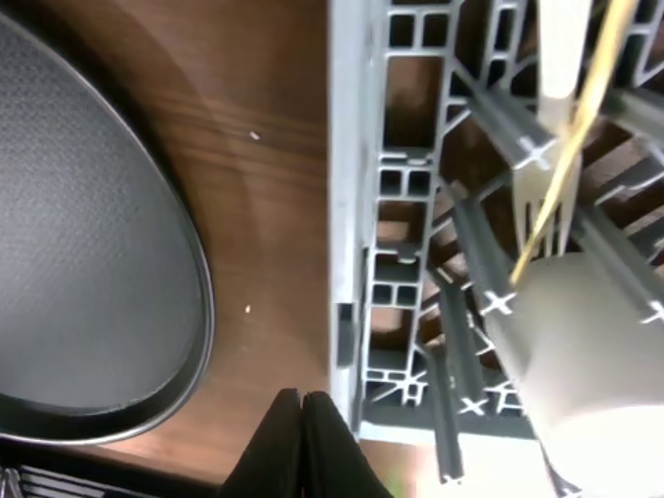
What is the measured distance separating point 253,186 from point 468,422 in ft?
0.624

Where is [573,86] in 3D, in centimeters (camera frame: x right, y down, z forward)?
(9.1, -6.2, 17.6)

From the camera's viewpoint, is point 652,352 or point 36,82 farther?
point 36,82

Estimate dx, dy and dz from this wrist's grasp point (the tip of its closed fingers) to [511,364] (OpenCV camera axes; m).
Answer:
(0.080, 0.013, 0.094)

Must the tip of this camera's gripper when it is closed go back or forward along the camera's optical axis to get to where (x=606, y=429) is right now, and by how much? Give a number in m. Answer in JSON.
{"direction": "forward", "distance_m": 0.061}

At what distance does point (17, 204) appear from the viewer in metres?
0.272

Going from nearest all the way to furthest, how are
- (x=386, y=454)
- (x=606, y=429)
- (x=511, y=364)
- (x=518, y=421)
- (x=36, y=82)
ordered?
(x=606, y=429) < (x=511, y=364) < (x=36, y=82) < (x=518, y=421) < (x=386, y=454)

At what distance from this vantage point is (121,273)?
0.292 m

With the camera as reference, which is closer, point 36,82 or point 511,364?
point 511,364

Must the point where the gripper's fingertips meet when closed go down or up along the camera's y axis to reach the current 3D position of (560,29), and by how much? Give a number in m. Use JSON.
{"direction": "up", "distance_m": 0.115}

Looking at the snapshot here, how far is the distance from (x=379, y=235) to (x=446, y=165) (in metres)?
0.051

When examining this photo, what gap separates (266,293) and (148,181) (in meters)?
0.099

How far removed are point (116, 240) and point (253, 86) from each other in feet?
0.445

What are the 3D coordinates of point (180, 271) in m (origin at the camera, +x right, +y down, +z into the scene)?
(-0.098, 0.015, 0.284)

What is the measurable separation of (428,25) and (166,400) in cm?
30.3

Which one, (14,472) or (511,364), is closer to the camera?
(511,364)

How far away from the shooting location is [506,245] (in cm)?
24.4

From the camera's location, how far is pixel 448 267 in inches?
10.08

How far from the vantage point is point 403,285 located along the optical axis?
0.818 ft

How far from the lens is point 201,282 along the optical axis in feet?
0.913

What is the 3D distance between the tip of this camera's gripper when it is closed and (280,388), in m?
0.248

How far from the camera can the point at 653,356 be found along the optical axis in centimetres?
16.0

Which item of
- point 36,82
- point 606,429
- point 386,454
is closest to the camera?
point 606,429

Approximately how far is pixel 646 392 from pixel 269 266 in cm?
19.2

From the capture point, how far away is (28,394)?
37.2 centimetres

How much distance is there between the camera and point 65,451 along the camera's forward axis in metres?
0.415

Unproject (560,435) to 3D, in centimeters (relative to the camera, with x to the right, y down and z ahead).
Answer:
(8.0, 6.5, 16.2)
